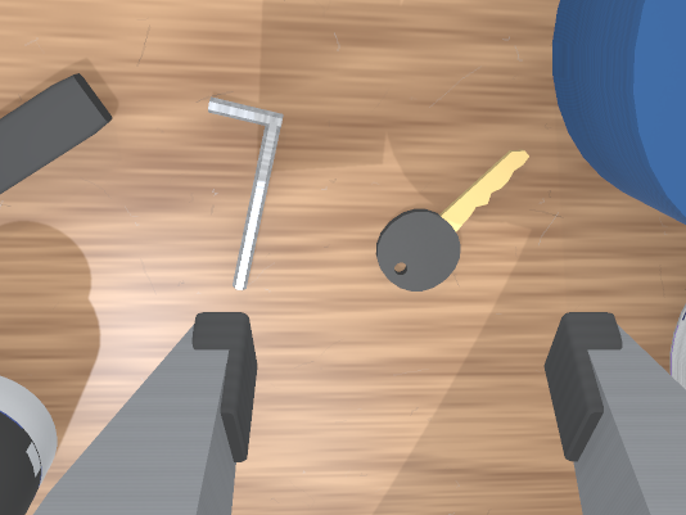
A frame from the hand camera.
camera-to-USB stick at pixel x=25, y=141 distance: 0.18 m
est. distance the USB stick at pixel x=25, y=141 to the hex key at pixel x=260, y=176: 0.06 m
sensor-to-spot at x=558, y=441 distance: 0.23 m
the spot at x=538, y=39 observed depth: 0.19 m
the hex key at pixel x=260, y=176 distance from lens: 0.19 m
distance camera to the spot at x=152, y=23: 0.18 m
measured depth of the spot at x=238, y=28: 0.18 m
